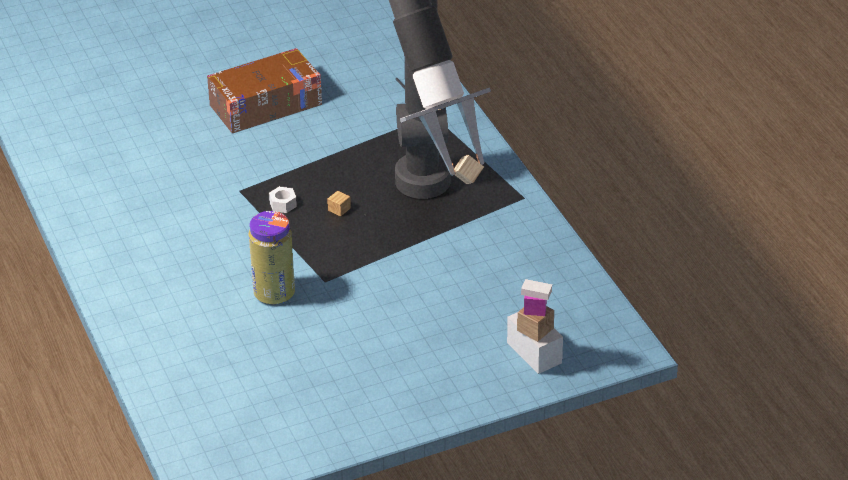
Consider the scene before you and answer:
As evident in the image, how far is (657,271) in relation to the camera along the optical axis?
4.742m

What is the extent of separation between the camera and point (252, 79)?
11.748ft

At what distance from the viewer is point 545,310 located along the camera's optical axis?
121.04 inches

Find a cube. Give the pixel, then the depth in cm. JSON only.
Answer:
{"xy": [339, 203], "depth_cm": 338.2}

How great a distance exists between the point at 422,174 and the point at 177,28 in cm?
64.9

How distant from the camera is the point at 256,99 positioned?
3553 mm

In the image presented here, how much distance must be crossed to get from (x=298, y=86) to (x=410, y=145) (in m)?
0.297

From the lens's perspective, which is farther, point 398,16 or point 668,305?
point 668,305

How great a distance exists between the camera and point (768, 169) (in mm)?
5021

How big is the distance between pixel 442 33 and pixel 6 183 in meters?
2.388

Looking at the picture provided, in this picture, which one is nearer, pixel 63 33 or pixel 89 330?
pixel 89 330

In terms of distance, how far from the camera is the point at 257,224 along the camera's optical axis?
3.165m

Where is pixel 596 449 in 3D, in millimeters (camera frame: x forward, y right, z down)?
(4319, 347, 422)

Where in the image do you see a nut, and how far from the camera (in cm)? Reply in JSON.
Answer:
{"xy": [282, 199], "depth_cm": 343.1}

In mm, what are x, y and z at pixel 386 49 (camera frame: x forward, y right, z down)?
(3756, -66, -334)

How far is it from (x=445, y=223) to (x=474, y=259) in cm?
9.9

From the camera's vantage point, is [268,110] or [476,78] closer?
[268,110]

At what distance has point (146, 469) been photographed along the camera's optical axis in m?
4.290

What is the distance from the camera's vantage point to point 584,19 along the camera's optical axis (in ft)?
18.094
